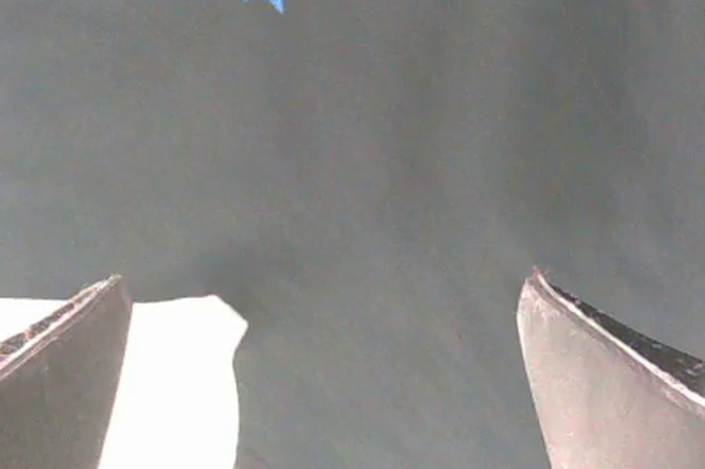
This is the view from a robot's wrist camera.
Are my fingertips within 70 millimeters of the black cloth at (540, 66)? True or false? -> false
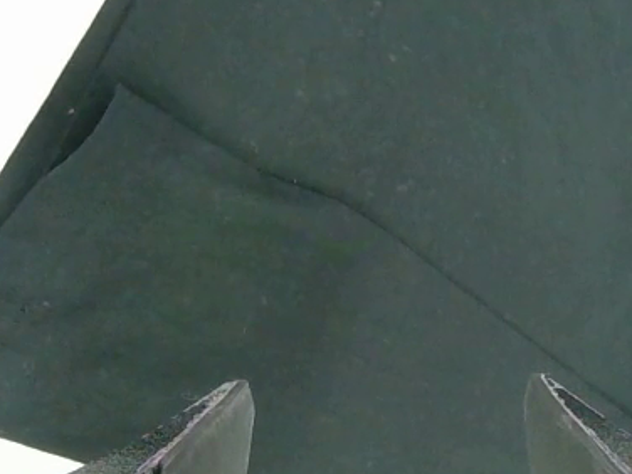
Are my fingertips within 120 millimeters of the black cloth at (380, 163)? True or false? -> false
